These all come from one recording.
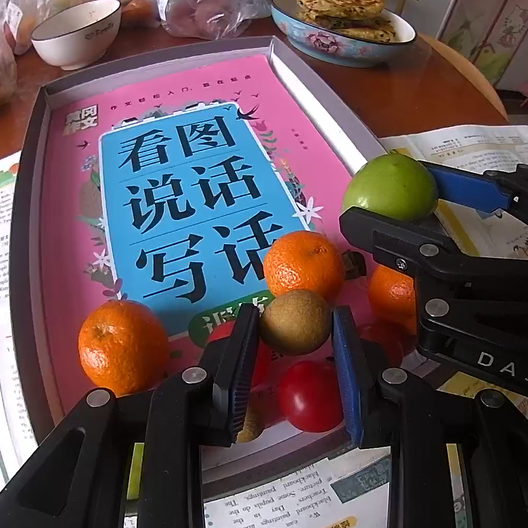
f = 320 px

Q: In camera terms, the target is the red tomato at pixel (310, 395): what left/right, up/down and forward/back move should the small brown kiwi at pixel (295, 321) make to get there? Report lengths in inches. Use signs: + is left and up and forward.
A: (-0.2, -1.3, +0.2)
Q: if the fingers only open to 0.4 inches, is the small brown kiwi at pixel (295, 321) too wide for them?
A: yes
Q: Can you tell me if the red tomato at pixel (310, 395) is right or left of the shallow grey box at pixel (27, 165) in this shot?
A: right
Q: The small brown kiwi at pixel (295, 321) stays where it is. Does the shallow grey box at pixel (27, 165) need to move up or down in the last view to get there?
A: down
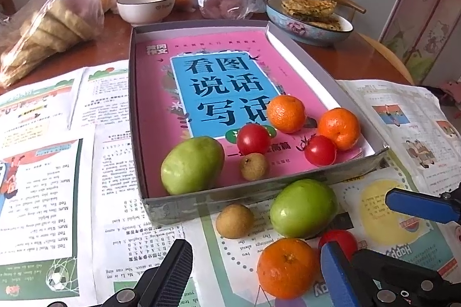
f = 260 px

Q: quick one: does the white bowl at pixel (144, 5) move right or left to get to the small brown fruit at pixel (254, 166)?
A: right
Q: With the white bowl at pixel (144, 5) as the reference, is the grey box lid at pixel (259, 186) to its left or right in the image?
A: right
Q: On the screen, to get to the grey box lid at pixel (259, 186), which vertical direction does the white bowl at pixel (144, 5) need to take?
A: down
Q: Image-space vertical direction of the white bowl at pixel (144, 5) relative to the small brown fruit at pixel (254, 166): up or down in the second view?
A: up
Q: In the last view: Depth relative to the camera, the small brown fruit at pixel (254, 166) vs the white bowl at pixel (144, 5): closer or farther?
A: closer
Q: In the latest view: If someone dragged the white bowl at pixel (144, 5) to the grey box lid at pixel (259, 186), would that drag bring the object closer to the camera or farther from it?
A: closer
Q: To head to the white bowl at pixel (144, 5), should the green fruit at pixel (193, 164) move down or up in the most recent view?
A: up
